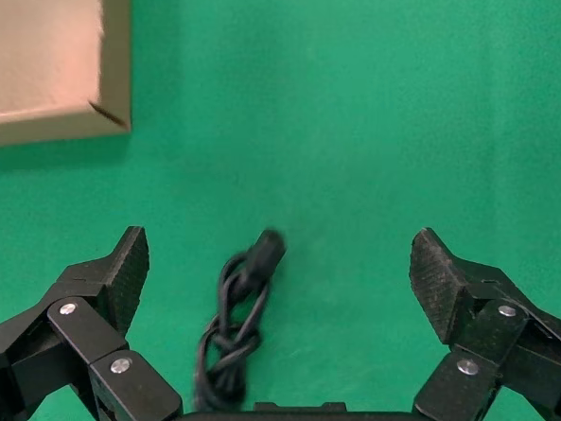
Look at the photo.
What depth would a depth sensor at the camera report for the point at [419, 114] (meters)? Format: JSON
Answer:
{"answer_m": 0.297}
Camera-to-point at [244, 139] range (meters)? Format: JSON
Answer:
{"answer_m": 0.308}
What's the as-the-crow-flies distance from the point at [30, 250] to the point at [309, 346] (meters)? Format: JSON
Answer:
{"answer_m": 0.234}
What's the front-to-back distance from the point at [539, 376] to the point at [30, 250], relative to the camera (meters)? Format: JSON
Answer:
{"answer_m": 0.217}
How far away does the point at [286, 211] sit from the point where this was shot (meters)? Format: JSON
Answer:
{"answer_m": 0.300}
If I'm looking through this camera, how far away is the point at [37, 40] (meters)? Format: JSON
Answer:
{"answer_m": 0.336}
